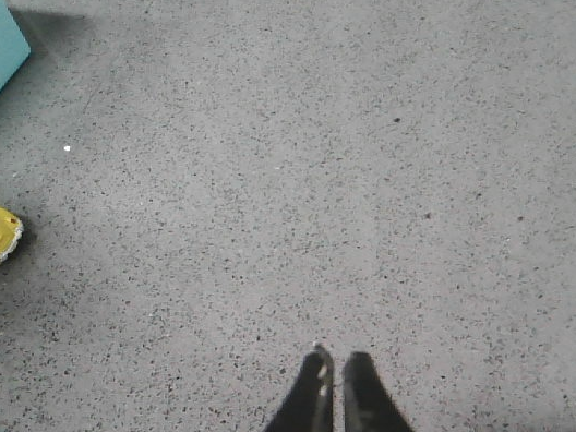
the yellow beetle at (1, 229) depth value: 38 cm
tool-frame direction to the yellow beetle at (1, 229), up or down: Down
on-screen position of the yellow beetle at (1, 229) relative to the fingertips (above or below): Above
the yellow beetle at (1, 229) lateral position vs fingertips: Left 23 cm
